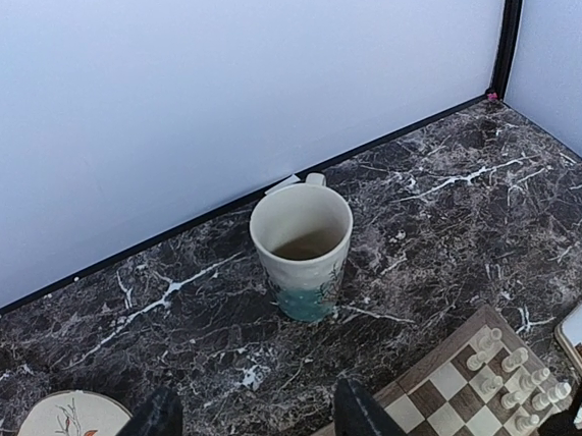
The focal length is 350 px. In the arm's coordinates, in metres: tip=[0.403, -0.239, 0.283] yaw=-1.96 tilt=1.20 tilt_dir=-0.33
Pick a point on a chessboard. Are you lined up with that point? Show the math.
Chessboard: pixel (438, 402)
Where the gripper would land if lowered straight down: below the picture
Gap right in the picture ≈ 0.139 m
Gap up in the picture ≈ 0.033 m
Picture right, in the arm's axes = (cos(yaw), sin(yaw)) = (cos(-1.96), sin(-1.96)) = (-0.379, -0.925)
Picture up, in the arm's axes = (-sin(yaw), cos(yaw)) = (0.925, -0.379)
Move = gap right * picture right + gap up * picture up = 0.139 * (-0.379, -0.925) + 0.033 * (0.925, -0.379) = (-0.022, -0.141) m
Goal = tip + move = (0.403, -0.239) + (-0.022, -0.141) = (0.381, -0.380) m
Length of the move = sqrt((-0.022)^2 + (-0.141)^2) = 0.143 m
Lined up (within 0.02 m)? 0.143 >= 0.02, so no
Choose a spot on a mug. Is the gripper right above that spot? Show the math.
Mug: pixel (301, 224)
Where the gripper would land if lowered straight down: below the picture
Gap right in the picture ≈ 0.023 m
Gap up in the picture ≈ 0.221 m
Picture right, in the arm's axes = (cos(yaw), sin(yaw)) = (cos(-1.96), sin(-1.96)) = (-0.379, -0.925)
Picture up, in the arm's axes = (-sin(yaw), cos(yaw)) = (0.925, -0.379)
Move = gap right * picture right + gap up * picture up = 0.023 * (-0.379, -0.925) + 0.221 * (0.925, -0.379) = (0.196, -0.105) m
Goal = tip + move = (0.403, -0.239) + (0.196, -0.105) = (0.599, -0.344) m
Length of the move = sqrt(0.196^2 + (-0.105)^2) = 0.222 m
Lined up (within 0.02 m)? 0.222 >= 0.02, so no
